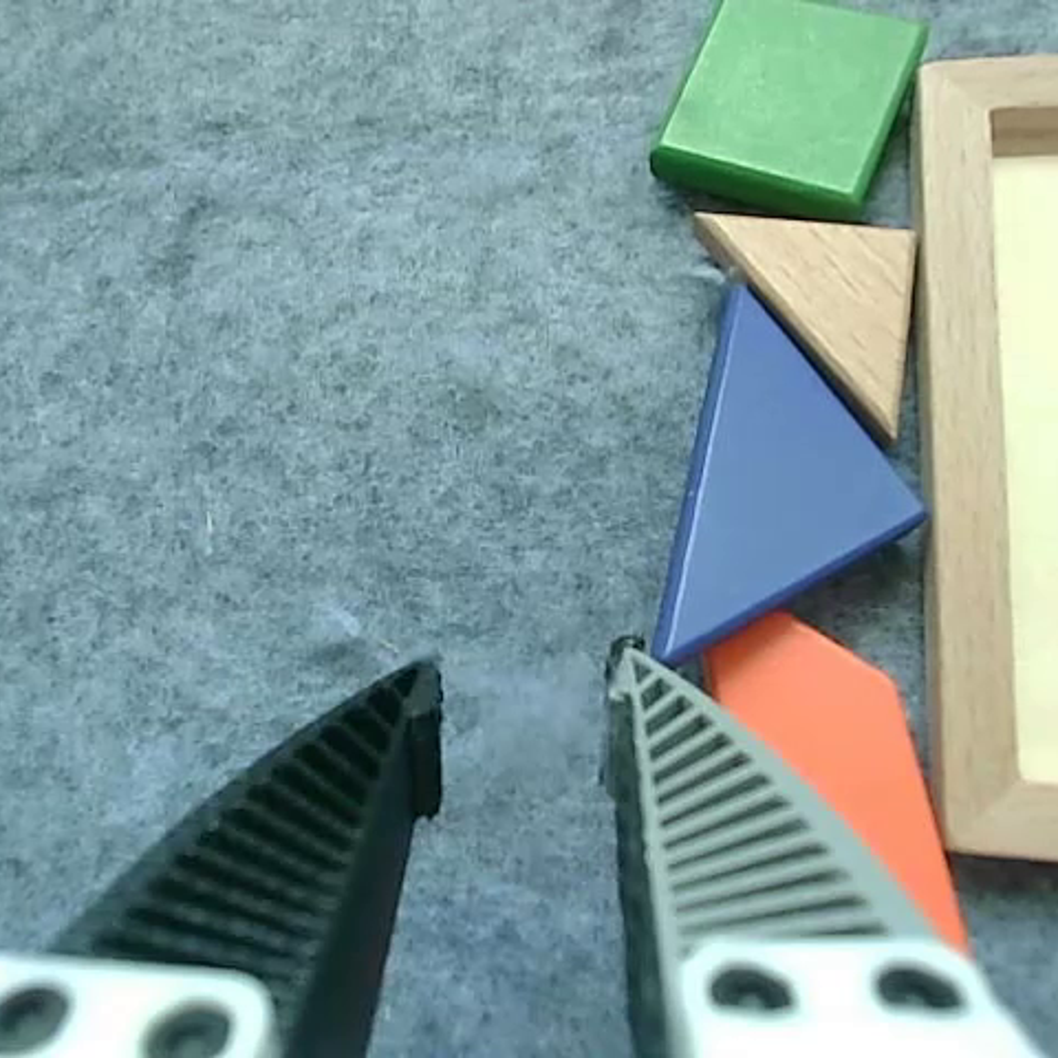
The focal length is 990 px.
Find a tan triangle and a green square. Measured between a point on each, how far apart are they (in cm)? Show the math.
Tan triangle: at (836, 281), depth ≈ 15.2 cm
Green square: at (787, 104), depth ≈ 16.1 cm
Difference in the image plane ≈ 3.1 cm
Depth difference = 16.1 - 15.2 = 0.9 cm
Distance = √(difference in the image plane² + depth difference²) = √(3.1² + 0.9²) = 3.2 cm
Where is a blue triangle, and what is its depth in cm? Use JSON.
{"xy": [796, 494], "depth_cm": 14.3}
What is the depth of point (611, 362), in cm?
16.5
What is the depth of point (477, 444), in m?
0.166
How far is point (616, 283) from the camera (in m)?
0.168
